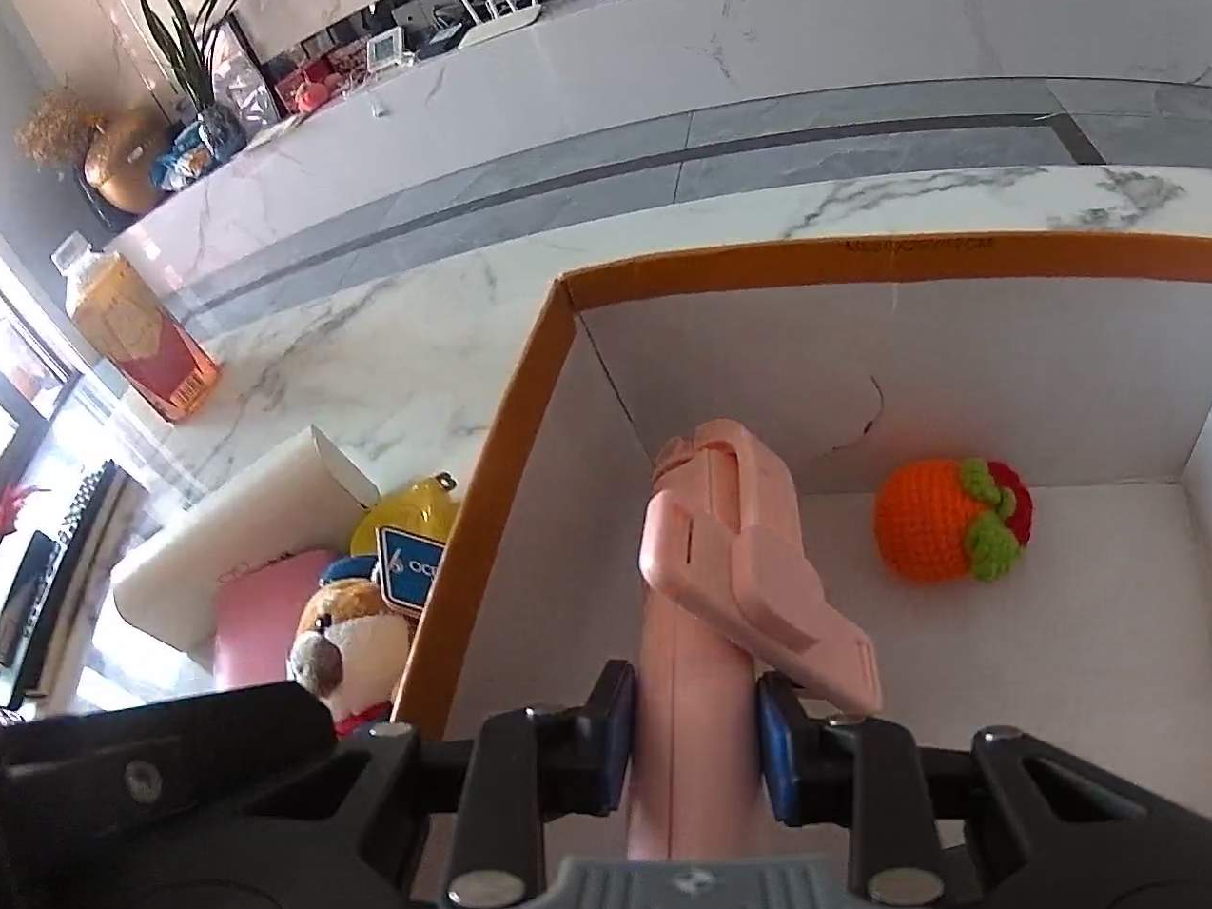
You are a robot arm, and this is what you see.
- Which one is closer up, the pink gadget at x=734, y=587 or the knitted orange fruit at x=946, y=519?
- the pink gadget
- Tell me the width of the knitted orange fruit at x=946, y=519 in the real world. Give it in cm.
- 3.8 centimeters
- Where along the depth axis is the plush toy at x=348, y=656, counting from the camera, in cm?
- 21.6 centimeters
